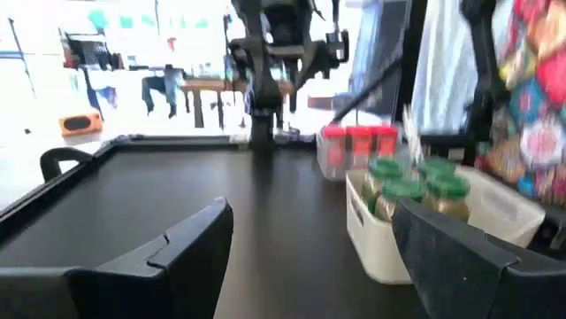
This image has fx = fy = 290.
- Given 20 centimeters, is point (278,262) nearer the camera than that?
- No.
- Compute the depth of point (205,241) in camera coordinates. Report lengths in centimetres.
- 7.6 centimeters.
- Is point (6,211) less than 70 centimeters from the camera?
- Yes.
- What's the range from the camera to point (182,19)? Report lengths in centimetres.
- 288.0 centimeters.
